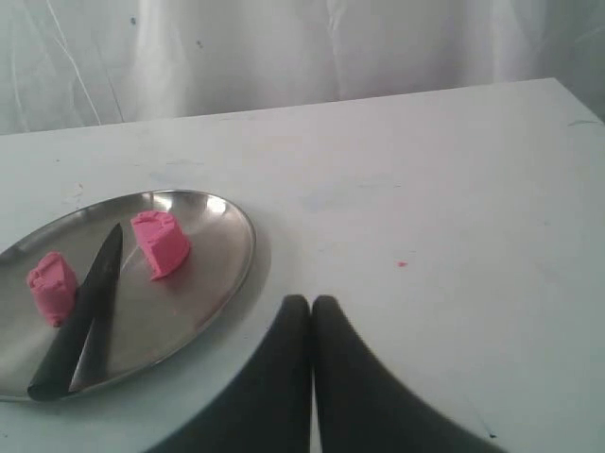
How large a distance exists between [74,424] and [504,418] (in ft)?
0.839

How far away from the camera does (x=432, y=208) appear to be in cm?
44.1

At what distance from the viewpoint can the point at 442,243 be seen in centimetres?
39.5

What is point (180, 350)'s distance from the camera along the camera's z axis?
0.325 m

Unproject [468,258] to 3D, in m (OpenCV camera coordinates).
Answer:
(0.134, 0.043, 0.375)

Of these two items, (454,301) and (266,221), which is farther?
(266,221)

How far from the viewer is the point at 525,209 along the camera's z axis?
421 mm

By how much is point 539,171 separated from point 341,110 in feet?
0.979

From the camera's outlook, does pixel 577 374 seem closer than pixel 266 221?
Yes

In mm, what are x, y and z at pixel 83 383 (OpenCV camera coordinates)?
(-144, 119, 312)

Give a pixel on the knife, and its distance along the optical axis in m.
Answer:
(86,302), 0.364 m

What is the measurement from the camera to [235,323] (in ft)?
1.138

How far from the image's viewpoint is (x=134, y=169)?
1.976 feet

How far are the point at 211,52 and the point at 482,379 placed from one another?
2.096ft

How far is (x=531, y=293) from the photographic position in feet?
1.097

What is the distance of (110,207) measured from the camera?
19.62 inches

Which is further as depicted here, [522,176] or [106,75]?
[106,75]

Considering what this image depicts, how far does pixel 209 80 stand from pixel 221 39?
0.073 m

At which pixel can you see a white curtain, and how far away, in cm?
(285, 57), 73.9 cm
